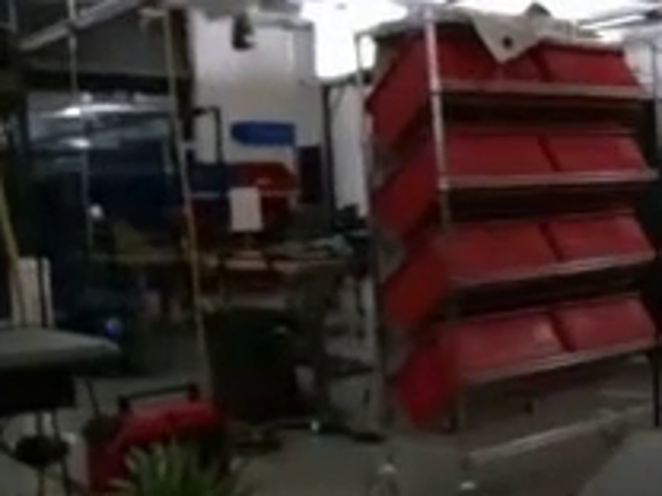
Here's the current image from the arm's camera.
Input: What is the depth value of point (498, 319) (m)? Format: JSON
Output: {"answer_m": 3.62}
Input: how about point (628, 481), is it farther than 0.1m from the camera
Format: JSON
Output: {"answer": false}
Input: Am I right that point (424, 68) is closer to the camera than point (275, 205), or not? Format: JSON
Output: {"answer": true}
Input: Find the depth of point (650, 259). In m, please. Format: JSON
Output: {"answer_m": 3.93}
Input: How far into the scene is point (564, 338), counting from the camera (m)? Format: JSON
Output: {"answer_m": 3.76}
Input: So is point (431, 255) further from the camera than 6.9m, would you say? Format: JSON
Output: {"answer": false}
